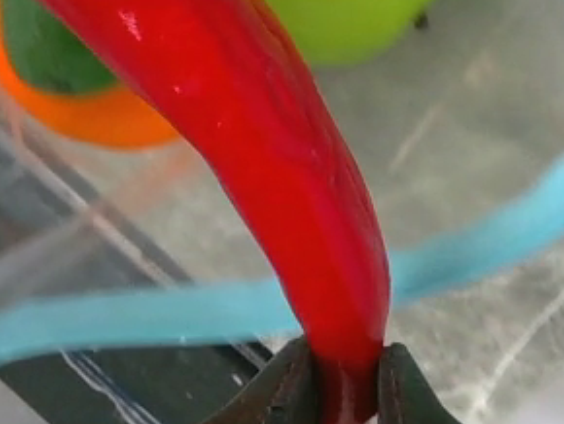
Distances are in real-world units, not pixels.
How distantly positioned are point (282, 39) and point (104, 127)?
12.9cm

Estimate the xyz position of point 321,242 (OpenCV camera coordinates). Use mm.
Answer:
(6, 5, 120)

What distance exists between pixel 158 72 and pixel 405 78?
0.181 metres

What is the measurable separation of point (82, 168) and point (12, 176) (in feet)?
0.146

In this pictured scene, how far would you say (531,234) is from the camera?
0.485 ft

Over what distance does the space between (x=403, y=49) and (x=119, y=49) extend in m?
0.183

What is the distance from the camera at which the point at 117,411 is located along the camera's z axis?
0.403m

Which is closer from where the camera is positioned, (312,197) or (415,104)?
(312,197)

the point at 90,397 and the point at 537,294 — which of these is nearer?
the point at 537,294

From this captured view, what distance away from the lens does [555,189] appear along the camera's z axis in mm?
145

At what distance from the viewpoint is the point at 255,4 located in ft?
0.369

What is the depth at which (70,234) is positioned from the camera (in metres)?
0.384

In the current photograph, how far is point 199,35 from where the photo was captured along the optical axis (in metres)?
0.105

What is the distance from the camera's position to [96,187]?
0.368 meters

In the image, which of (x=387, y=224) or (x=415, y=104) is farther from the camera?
(x=387, y=224)

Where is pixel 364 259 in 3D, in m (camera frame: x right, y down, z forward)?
(0.014, 0.008, 0.125)

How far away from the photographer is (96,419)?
414 millimetres

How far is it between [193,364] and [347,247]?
264 mm

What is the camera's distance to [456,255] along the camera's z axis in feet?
0.517

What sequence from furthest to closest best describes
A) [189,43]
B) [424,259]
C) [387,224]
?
[387,224], [424,259], [189,43]

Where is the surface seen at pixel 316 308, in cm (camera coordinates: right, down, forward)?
(0.6, 1.6, 12.5)

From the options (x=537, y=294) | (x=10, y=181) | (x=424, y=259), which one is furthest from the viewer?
(x=10, y=181)

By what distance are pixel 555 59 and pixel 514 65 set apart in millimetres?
14
